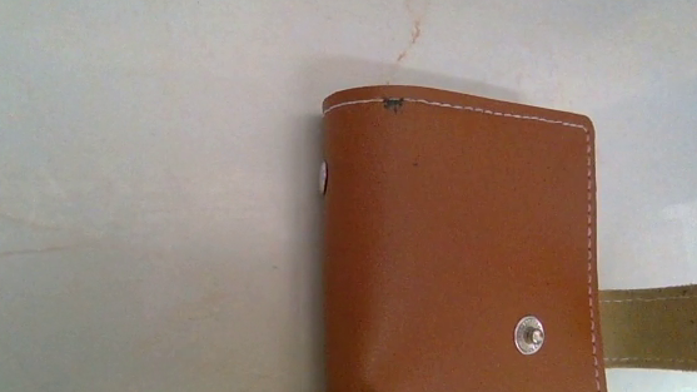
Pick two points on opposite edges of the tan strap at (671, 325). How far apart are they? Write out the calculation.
Actual size ≈ 1.9 cm
Edge pixels: (671, 287), (671, 368)
Size in pixels = 368 − 287 = 81 px
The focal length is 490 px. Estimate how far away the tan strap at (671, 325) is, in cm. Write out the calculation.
Distance from the camera = focal length × actual size / size in pixels = 490 × 1.9 / 81 = 11.5 cm
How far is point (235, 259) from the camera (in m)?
0.092
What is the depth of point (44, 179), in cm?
7.8
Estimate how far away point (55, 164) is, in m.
0.079
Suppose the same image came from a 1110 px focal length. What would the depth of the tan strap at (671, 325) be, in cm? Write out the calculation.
Distance from the camera = focal length × actual size / size in pixels = 1110 × 1.9 / 81 = 26.0 cm
